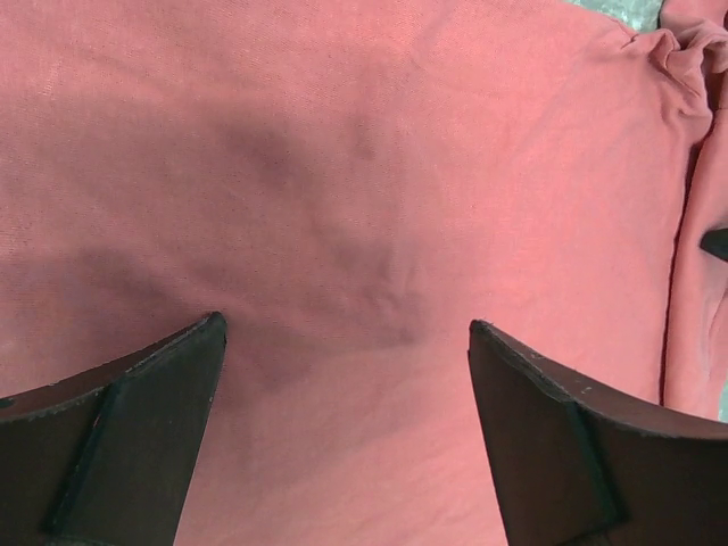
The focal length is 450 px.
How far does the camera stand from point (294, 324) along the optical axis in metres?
0.17

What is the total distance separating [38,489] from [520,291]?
21.9 centimetres

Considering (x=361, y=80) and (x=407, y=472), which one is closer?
(x=361, y=80)

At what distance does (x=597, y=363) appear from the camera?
294mm

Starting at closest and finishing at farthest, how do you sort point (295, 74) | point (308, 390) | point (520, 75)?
1. point (295, 74)
2. point (308, 390)
3. point (520, 75)

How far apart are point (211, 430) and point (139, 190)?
0.285 feet

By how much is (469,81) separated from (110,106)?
0.14 m

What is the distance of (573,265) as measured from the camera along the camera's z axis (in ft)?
0.85

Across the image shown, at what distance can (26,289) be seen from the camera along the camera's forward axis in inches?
4.88

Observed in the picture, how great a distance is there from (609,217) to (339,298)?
189 mm

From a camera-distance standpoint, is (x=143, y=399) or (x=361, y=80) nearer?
(x=143, y=399)

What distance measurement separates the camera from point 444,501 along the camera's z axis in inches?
9.30

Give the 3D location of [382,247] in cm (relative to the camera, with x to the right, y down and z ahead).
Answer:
(0.8, -1.2, 18.6)

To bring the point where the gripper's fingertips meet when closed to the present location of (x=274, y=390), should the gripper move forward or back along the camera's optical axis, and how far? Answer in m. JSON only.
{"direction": "forward", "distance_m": 0.022}

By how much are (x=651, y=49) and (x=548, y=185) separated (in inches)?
4.61

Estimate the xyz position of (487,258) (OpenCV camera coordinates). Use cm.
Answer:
(6.2, -0.8, 22.0)

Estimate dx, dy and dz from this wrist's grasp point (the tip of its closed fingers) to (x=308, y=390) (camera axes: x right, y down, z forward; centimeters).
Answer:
(-1.6, 2.9, 3.0)

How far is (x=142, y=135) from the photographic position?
0.13m

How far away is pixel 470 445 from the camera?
23.9 cm

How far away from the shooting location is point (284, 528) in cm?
18.5

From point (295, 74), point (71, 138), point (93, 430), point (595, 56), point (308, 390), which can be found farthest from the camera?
point (595, 56)

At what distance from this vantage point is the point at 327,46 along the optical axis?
15.7cm

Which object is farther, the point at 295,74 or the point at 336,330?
the point at 336,330

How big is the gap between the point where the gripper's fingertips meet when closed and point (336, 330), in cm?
3.2

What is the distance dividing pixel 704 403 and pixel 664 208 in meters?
0.21

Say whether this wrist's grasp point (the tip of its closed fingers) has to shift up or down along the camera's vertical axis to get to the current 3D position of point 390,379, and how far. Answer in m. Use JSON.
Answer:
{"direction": "down", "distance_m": 0.029}

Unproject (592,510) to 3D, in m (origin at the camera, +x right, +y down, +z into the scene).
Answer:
(0.036, 0.037, 0.069)
